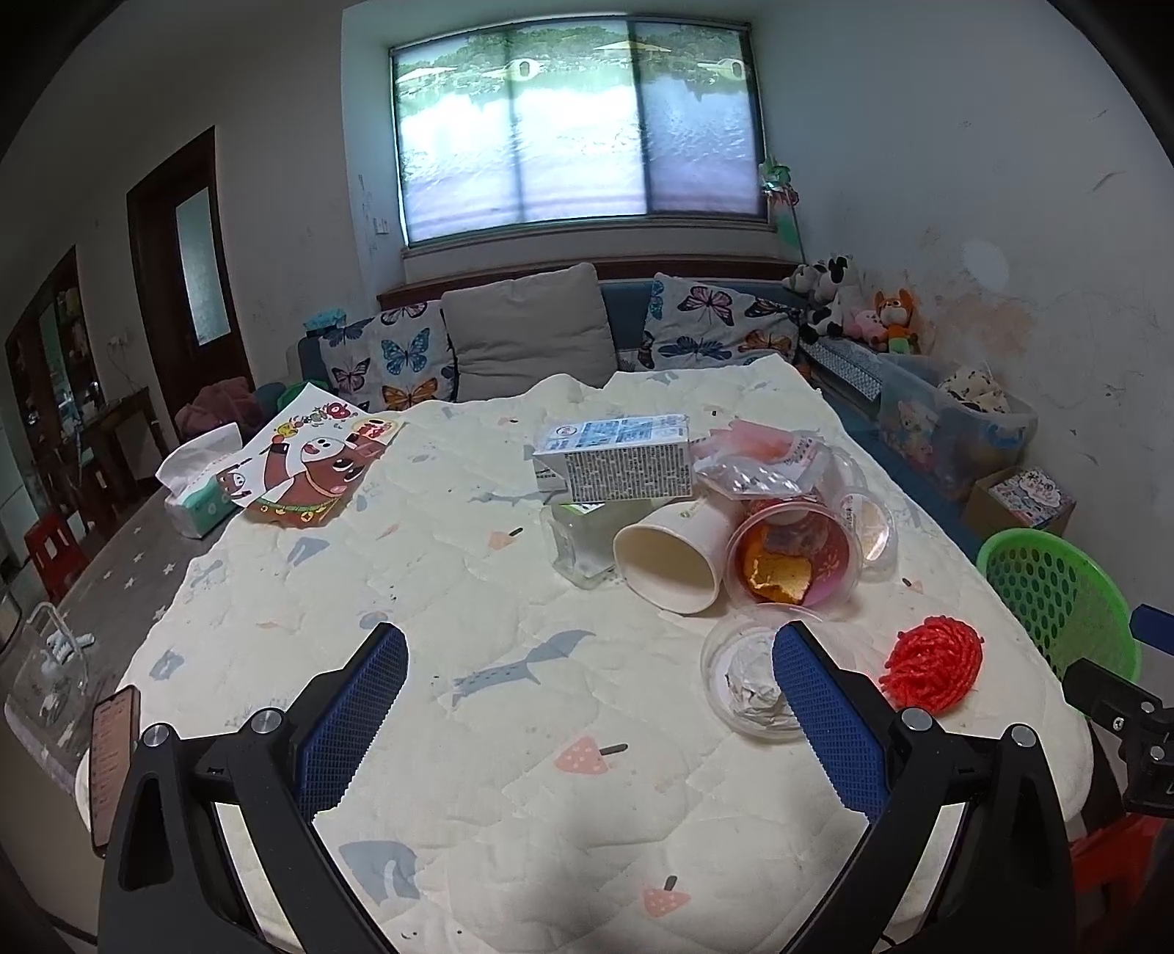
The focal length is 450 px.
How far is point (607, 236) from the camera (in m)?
2.06
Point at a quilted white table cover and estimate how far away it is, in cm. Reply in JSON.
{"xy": [469, 558], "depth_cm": 36.0}
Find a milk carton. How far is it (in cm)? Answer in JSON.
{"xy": [617, 460], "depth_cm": 29.3}
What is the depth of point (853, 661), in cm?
23.6
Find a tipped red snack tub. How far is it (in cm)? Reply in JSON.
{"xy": [794, 555], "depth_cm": 29.2}
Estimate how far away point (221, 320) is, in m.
1.80
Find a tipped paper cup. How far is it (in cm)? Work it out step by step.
Position in the image: (666, 555)
Edges: (620, 530), (727, 563)
Apparent span = sqrt((727 - 620)^2 + (563 - 530)^2) = 112 px
Physical span ≈ 7.1 cm
Depth = focal length * physical span / apparent span = 450 * 7.1 / 112 = 28.5 cm
